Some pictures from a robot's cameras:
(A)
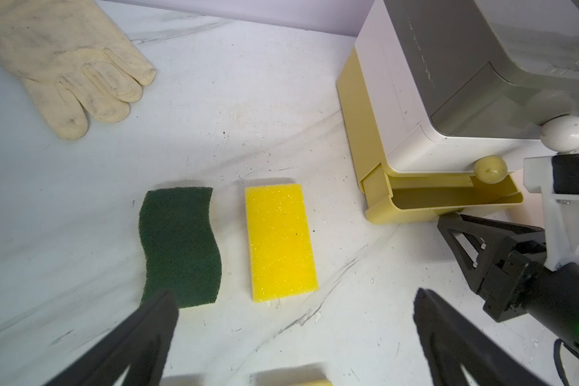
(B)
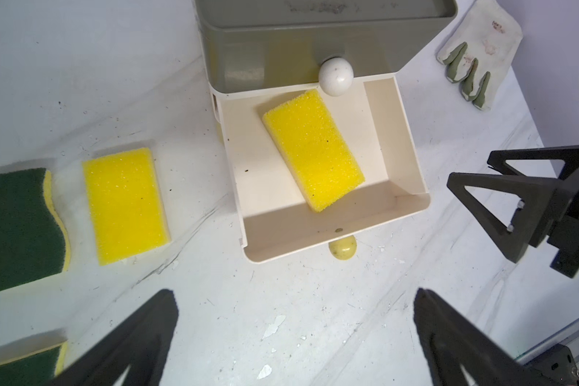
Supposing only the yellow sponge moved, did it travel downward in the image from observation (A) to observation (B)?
No.
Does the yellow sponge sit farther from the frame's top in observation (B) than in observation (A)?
No.
